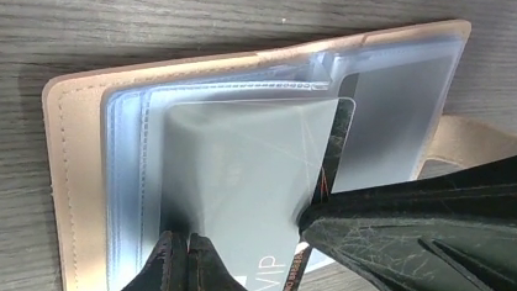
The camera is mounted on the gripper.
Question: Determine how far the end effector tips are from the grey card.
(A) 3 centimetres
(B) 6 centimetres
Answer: A

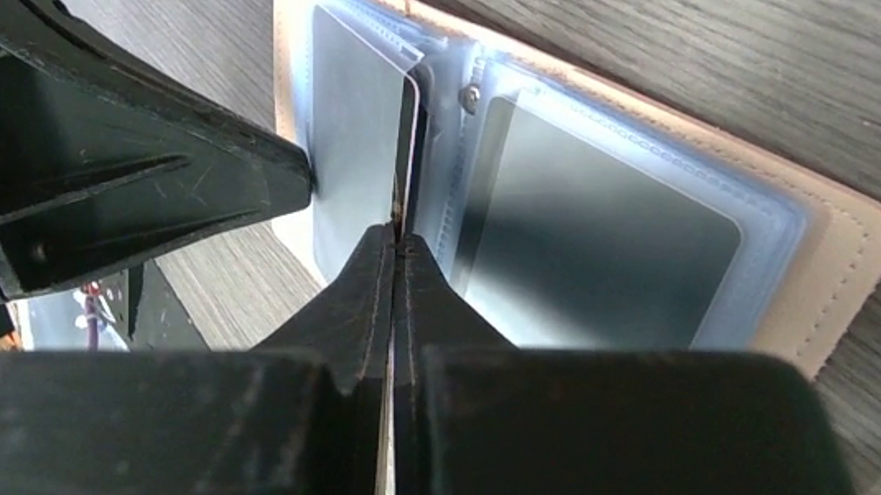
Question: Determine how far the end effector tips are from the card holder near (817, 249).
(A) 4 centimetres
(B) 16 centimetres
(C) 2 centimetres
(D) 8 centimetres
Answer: D

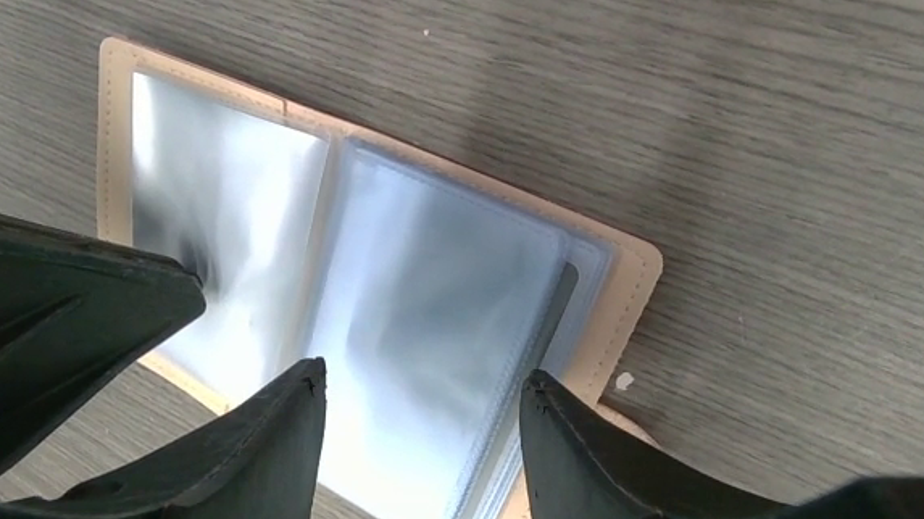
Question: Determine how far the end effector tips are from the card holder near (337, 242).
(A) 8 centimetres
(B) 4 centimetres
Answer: B

